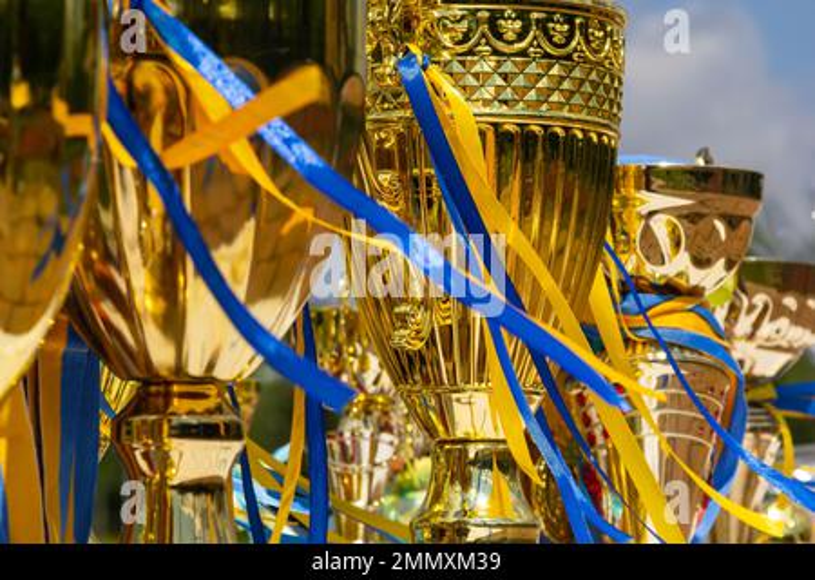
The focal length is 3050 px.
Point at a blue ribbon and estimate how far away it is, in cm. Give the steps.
Pixel: (497, 269)
Edges: (402, 58), (591, 541)
Apparent size = sqrt((591 - 402)^2 + (541 - 58)^2) = 519 px
True size ≈ 25.0 cm
Distance from the camera = focal length * true size / apparent size = 3050 * 25.0 / 519 = 146.9 cm
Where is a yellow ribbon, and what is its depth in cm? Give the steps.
Pixel: (560, 307)
Edges: (426, 71), (676, 542)
Apparent size = sqrt((676 - 426)^2 + (542 - 71)^2) = 533 px
True size ≈ 26.0 cm
Distance from the camera = focal length * true size / apparent size = 3050 * 26.0 / 533 = 148.8 cm
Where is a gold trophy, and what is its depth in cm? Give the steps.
Pixel: (676, 261)
Edges: (651, 541), (690, 167)
Apparent size = sqrt((690 - 651)^2 + (541 - 167)^2) = 376 px
True size ≈ 23.8 cm
Distance from the camera = focal length * true size / apparent size = 3050 * 23.8 / 376 = 193.1 cm
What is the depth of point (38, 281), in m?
1.146
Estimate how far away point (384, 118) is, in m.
1.524
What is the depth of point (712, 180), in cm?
195.9
